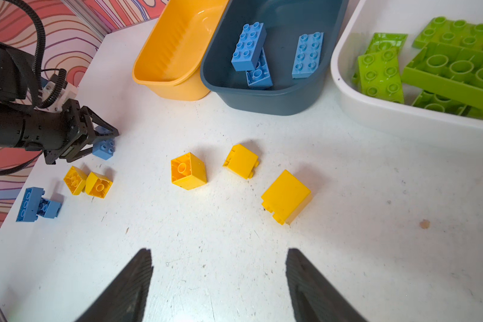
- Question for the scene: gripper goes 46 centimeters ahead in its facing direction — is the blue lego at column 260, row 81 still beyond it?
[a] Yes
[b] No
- [b] No
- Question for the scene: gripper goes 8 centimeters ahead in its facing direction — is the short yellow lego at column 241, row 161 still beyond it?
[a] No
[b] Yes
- [b] Yes
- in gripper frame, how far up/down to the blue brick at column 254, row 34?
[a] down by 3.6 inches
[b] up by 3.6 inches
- [b] up by 3.6 inches
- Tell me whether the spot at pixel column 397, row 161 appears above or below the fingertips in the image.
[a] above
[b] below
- [a] above
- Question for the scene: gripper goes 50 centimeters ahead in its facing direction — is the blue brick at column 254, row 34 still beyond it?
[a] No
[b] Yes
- [a] No
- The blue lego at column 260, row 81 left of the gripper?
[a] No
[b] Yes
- [a] No
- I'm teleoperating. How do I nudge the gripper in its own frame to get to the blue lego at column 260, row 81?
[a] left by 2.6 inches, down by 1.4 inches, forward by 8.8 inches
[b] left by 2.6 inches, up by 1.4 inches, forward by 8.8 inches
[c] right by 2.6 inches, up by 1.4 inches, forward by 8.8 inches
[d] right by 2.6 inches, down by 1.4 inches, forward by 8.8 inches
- [c] right by 2.6 inches, up by 1.4 inches, forward by 8.8 inches
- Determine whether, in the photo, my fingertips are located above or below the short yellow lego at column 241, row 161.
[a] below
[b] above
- [a] below
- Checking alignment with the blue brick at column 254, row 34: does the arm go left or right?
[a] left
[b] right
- [b] right
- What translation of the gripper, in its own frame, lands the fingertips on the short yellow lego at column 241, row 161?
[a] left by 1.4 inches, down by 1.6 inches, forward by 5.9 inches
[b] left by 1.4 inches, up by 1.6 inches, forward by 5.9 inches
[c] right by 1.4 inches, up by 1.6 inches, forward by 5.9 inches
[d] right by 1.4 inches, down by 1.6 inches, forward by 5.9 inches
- [d] right by 1.4 inches, down by 1.6 inches, forward by 5.9 inches
